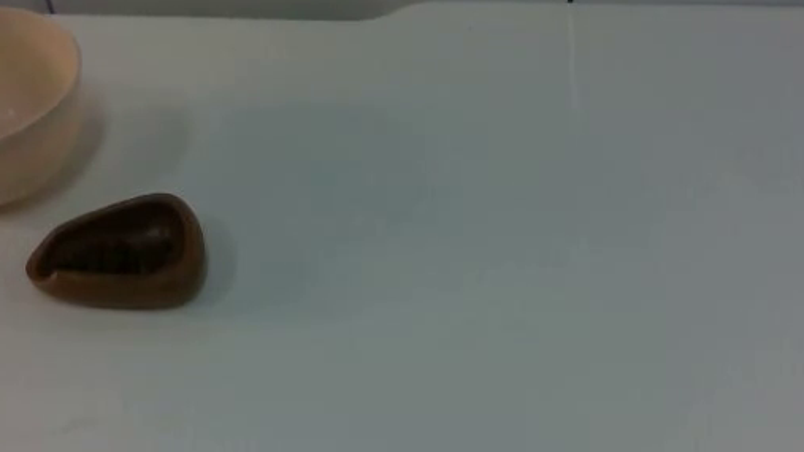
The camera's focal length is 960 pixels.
Report the longest visible dimension of the small brown teardrop-shaped cup near [130, 254].
3.5 in.
Estimate the distance from the camera to the small brown teardrop-shaped cup near [130, 254].
21.0 in.
